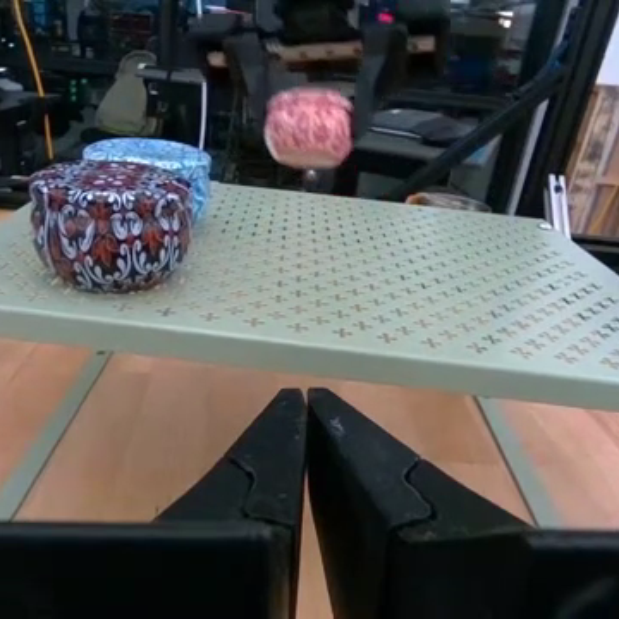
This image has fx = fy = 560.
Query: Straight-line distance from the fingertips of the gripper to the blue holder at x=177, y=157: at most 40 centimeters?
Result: Yes
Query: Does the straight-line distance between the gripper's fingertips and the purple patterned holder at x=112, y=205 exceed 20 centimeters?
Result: No
